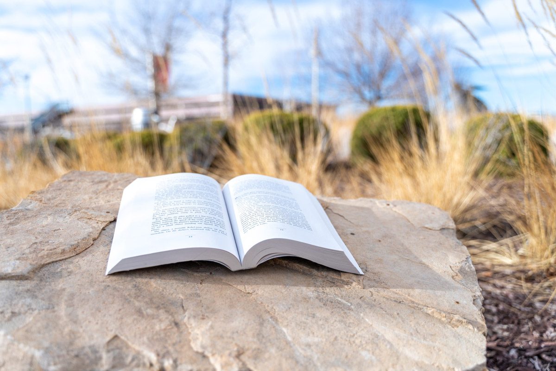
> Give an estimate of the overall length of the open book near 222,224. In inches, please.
About 9.8 inches.
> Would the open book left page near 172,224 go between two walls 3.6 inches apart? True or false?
False.
